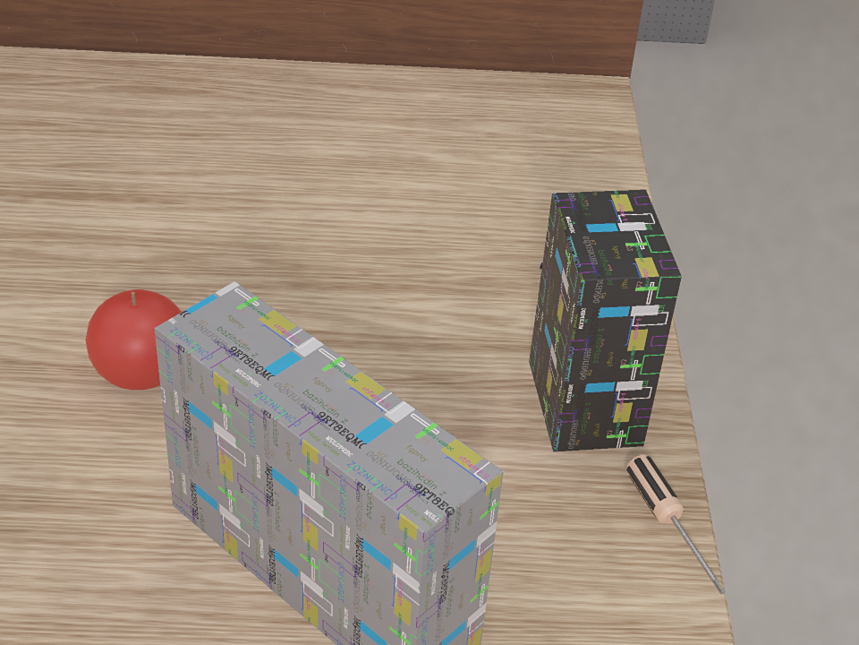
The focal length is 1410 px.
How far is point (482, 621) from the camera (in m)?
0.848
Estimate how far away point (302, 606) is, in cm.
86.8
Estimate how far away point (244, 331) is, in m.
0.831
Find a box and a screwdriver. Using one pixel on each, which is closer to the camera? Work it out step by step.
Box: at (324, 478), depth: about 77.2 cm
Screwdriver: at (662, 502), depth: about 93.9 cm
Comparison: 77.2 < 93.9
Answer: box
